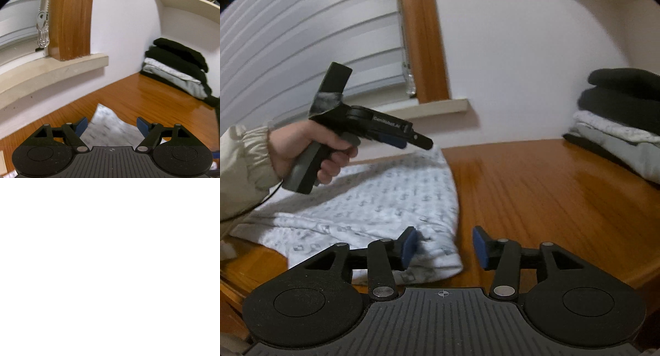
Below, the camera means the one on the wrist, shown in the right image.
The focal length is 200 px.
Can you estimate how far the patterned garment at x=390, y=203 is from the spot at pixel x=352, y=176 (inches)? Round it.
6 in.
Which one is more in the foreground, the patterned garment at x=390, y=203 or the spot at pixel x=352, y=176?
The patterned garment at x=390, y=203.
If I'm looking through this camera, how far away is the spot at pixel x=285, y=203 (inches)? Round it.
11 in.
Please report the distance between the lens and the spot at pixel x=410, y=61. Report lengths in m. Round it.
0.44 m.
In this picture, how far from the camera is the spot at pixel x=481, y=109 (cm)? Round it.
48 cm.
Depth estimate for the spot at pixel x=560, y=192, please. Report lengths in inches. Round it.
10 in.
